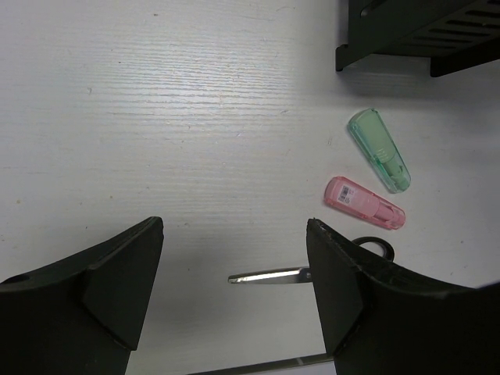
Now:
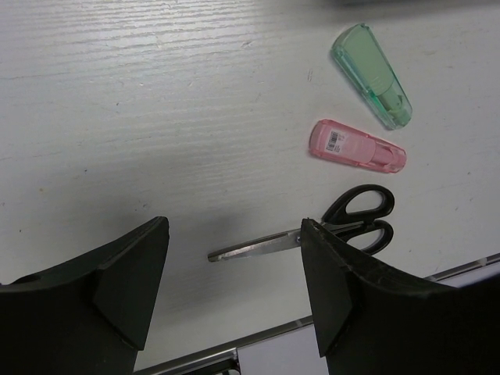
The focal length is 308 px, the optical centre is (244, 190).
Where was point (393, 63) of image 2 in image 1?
[396, 141]
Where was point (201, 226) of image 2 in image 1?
[227, 250]
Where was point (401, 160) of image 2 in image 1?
[400, 219]
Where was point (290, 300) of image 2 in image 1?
[294, 335]
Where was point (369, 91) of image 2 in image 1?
[375, 158]
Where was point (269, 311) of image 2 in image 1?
[274, 343]
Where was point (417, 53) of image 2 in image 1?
[416, 136]
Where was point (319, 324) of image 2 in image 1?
on the gripper
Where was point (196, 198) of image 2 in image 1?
[227, 225]
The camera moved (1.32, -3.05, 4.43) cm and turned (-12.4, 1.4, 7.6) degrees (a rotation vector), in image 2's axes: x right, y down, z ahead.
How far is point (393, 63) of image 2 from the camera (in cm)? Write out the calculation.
In image 1: (396, 141)
Lens distortion: small
Corrected for the turn = (396, 141) rotated by (12.4, -1.4, -7.6) degrees = (384, 49)
Parallax in y = 49 - 63 = -14 px
Pixels from centre = 49 - 190 = -141 px
Depth = (focal length * move down - pixels from centre * move ahead) / parallax = (308 * (-3.05) - (-141) * 4.43) / (-14) = (-939.4 - (-624.63)) / (-14) = -314.77 / (-14) = 22.5 cm
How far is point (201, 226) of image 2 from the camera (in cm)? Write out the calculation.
In image 1: (227, 250)
Lens distortion: small
Corrected for the turn = (227, 250) rotated by (12.4, -1.4, -7.6) degrees = (223, 185)
Parallax in y = 185 - 226 = -41 px
Pixels from centre = 185 - 190 = -5 px
Depth = (focal length * move down - pixels from centre * move ahead) / parallax = (308 * (-3.05) - (-5) * 4.43) / (-41) = (-939.4 - (-22.15)) / (-41) = -917.25 / (-41) = 22.4 cm
